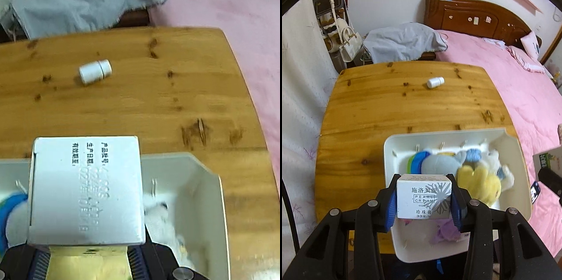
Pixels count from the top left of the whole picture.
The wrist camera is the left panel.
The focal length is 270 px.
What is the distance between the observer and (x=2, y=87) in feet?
1.73

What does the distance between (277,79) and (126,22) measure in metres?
0.56

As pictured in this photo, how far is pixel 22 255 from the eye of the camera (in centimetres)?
8.3

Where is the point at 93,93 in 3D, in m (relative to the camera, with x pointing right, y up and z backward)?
(-0.083, 0.084, -0.488)

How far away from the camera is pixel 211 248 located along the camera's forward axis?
0.881 ft

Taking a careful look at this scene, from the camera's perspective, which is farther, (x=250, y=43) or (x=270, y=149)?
(x=250, y=43)

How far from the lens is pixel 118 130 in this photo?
43.5cm

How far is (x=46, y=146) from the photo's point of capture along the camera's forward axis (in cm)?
8.5

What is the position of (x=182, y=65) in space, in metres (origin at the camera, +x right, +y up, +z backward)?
(0.087, 0.145, -0.520)

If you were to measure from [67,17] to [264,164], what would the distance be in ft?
2.58

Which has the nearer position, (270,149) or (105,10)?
(270,149)

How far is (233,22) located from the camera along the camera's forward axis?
81.7 cm

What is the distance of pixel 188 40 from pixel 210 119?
0.23m

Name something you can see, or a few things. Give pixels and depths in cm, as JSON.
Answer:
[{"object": "grey box", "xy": [85, 192], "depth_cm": 8.2}]

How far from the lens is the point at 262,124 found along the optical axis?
594 millimetres

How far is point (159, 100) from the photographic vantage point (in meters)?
0.47

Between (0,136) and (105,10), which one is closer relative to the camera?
(0,136)

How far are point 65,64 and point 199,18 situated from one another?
20.18 inches
